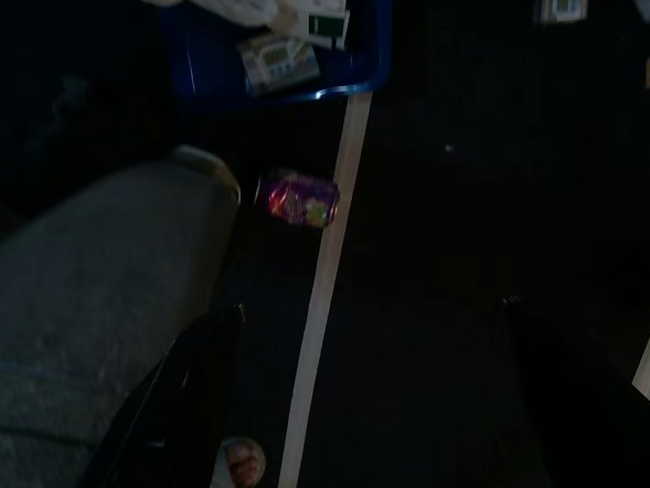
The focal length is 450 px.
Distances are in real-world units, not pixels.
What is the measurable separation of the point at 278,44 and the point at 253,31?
0.106 ft

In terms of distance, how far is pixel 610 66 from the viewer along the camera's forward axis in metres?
0.533

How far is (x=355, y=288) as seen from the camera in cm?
57.7

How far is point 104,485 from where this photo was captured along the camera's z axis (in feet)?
0.201

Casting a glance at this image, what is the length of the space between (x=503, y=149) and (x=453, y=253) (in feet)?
0.471

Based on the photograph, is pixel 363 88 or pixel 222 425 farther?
pixel 363 88

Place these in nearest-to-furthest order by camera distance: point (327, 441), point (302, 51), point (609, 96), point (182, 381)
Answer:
point (182, 381) → point (302, 51) → point (609, 96) → point (327, 441)

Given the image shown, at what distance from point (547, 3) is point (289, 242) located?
1.309 feet

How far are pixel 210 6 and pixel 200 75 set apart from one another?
0.093 m

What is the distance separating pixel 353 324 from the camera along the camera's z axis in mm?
591

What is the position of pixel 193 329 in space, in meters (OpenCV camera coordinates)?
(-0.027, 0.018, 0.094)

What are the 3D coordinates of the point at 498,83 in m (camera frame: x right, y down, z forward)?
(0.207, -0.192, 0.523)

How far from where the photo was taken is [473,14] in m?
0.500

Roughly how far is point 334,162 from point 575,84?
31.1 centimetres

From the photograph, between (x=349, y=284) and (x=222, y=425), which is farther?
(x=349, y=284)

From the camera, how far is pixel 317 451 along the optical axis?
2.112 feet

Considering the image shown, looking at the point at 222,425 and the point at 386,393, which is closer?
the point at 222,425

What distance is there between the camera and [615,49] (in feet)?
1.730

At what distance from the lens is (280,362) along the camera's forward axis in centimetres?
59.5

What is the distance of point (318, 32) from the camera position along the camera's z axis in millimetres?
437

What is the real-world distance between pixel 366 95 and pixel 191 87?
196mm

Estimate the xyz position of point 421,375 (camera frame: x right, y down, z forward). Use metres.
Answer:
(0.134, 0.183, 0.622)

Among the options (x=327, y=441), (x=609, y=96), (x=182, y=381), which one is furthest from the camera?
(x=327, y=441)
